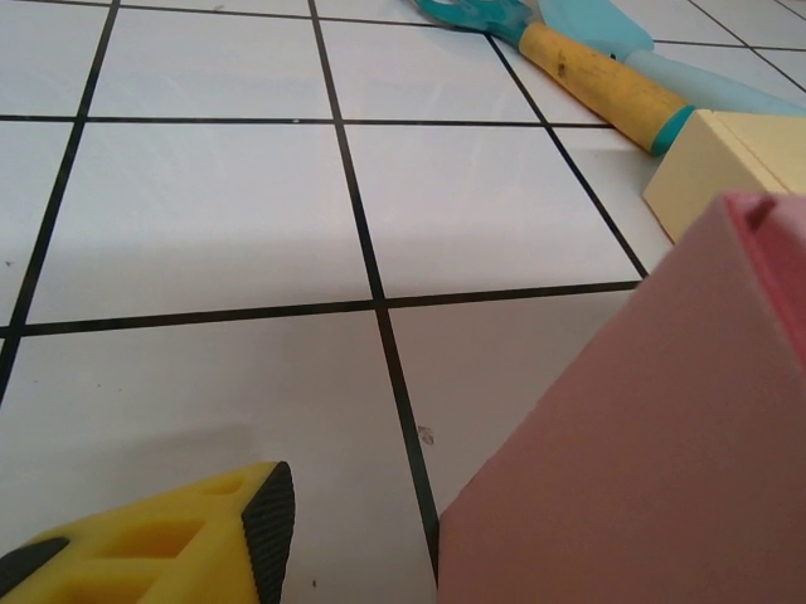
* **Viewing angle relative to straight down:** 39 deg
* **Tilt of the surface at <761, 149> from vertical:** 88 deg
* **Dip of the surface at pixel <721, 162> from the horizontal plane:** 88 deg
